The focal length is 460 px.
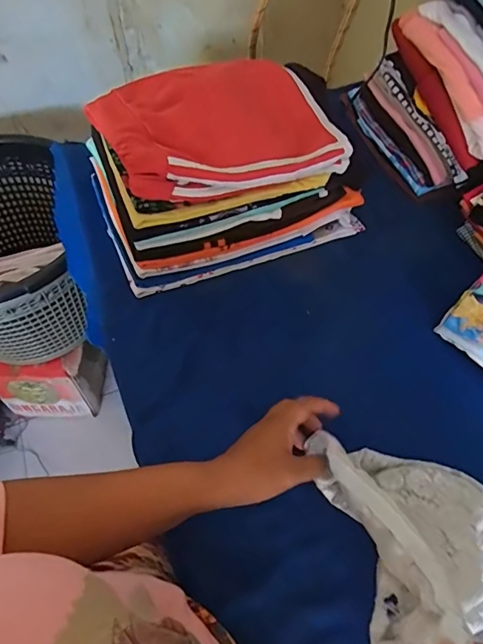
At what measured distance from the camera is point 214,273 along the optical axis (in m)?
0.617

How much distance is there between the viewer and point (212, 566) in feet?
1.409

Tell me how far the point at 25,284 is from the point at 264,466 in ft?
2.090

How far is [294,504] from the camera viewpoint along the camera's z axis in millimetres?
463

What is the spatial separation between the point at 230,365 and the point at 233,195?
0.666 feet

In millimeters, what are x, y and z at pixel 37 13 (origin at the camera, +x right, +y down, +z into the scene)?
(-465, -702, 1051)

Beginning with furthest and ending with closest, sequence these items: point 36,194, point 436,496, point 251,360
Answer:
1. point 36,194
2. point 251,360
3. point 436,496

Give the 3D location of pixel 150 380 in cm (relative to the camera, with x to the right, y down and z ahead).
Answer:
(-10.4, 6.7, 52.5)

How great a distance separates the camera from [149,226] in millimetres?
526

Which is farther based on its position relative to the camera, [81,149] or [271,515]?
[81,149]

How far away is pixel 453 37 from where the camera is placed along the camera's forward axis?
593 mm

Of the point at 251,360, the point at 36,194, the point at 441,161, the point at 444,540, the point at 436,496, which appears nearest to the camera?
the point at 444,540

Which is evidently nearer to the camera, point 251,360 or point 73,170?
point 251,360

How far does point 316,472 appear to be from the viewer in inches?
16.86

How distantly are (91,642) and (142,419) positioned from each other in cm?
29.9

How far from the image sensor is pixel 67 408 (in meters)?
1.311

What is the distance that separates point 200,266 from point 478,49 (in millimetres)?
439

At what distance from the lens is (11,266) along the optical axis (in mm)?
1187

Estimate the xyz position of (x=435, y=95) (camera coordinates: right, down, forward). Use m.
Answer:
(0.273, -0.319, 0.650)

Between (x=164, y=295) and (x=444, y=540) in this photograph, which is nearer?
(x=444, y=540)

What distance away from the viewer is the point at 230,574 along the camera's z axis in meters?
0.429

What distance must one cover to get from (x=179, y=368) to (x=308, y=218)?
26.5 centimetres

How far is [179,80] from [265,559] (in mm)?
559
